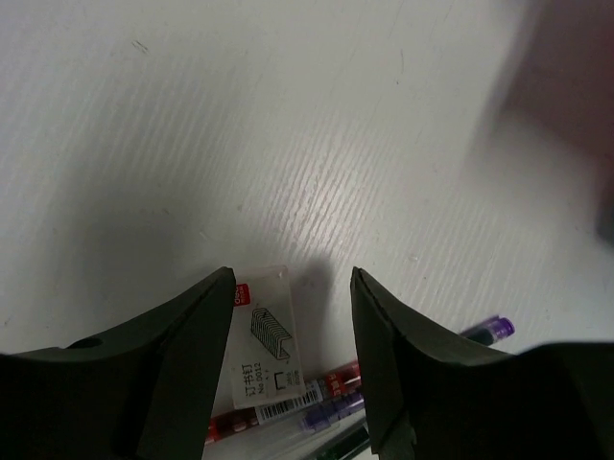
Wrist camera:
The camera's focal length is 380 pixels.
Let me know the depth of the spot at 129,34. Answer in mm.
154mm
Which would the camera see as farther away: the spot at 121,198 or the spot at 433,130?
the spot at 433,130
Next, the distance between the spot at 129,34 and the spot at 290,360. Answer in mm.
150mm
I'm wondering how far the spot at 401,204 is from the spot at 121,198. Answer in mm.
125mm
